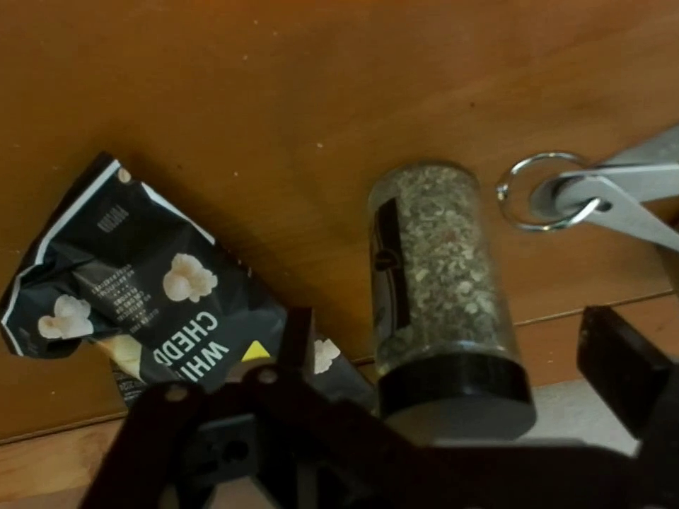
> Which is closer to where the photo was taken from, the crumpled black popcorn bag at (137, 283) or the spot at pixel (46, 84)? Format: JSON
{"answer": "spot at pixel (46, 84)"}
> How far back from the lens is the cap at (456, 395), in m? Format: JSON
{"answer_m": 0.133}
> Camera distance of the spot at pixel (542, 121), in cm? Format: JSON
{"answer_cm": 16.6}
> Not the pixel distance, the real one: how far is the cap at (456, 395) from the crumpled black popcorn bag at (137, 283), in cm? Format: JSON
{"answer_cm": 12.9}
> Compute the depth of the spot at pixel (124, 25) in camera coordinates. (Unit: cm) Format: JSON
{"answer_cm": 14.2}
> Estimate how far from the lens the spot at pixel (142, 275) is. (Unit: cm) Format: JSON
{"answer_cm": 19.9}
